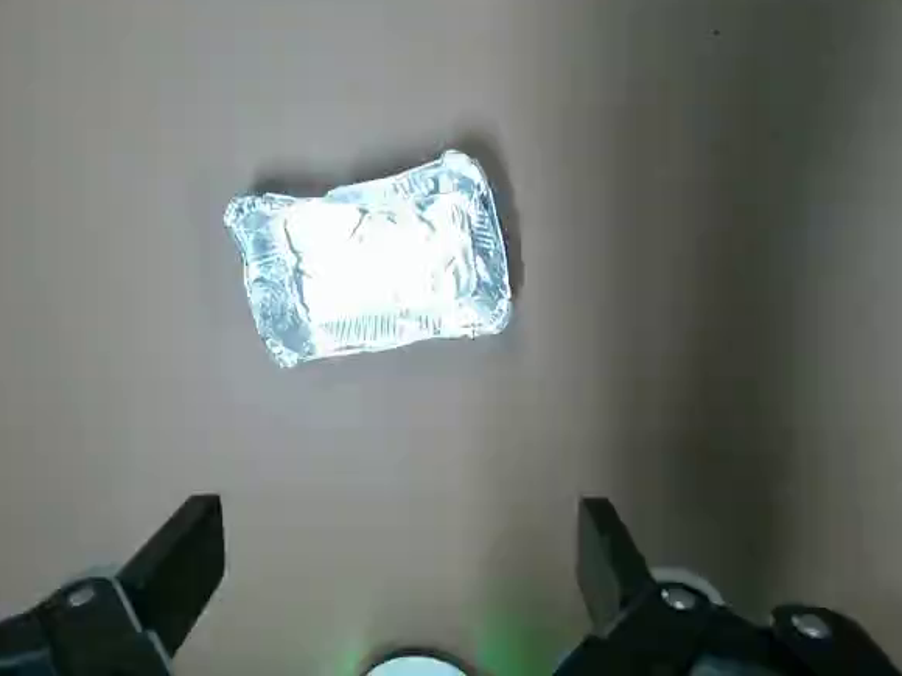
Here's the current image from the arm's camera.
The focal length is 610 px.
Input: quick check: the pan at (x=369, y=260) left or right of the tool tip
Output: Left!
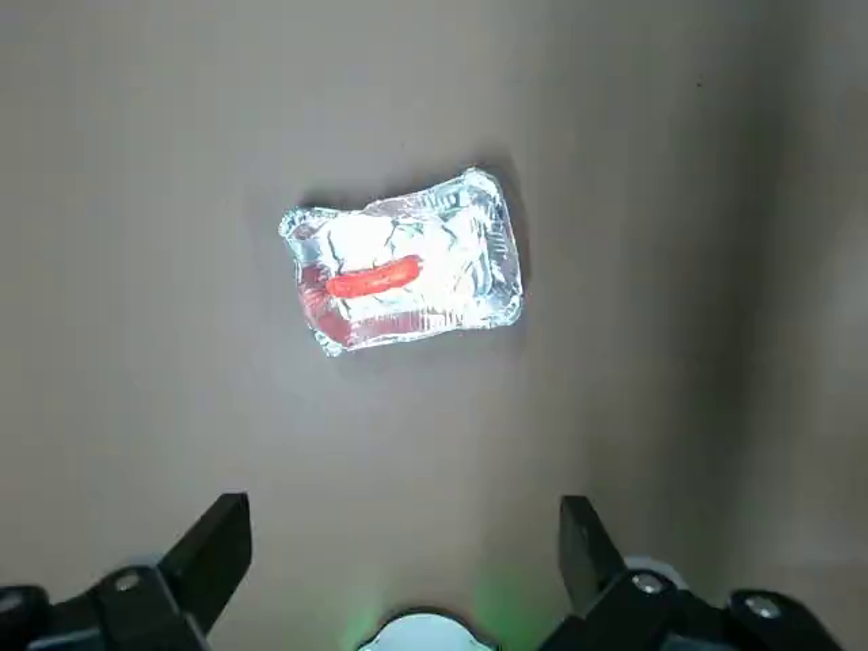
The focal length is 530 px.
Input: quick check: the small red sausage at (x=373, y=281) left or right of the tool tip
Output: Left!
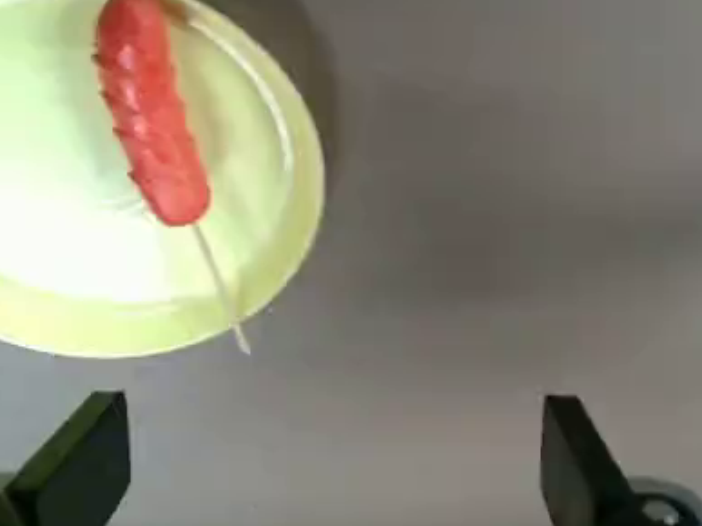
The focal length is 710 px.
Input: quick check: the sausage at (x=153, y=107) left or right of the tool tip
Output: Left!
